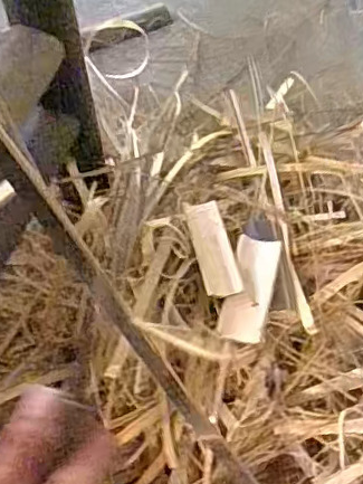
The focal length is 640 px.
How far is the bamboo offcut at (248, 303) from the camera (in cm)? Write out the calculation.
Opposite edges: (262, 240), (237, 342)
Real size ≈ 13.2 cm
Apparent size = √((262 − 237)² + (342 − 240)²) = 105 px
Distance = focal length × real size / apparent size = 640 × 13.2 / 105 = 80.5 cm
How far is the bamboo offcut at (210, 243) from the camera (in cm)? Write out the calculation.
Opposite edges: (199, 204), (226, 297)
Real size ≈ 12.4 cm
Apparent size = √((226 − 199)² + (297 − 204)²) = 97 px
Distance = focal length × real size / apparent size = 640 × 12.4 / 97 = 81.8 cm
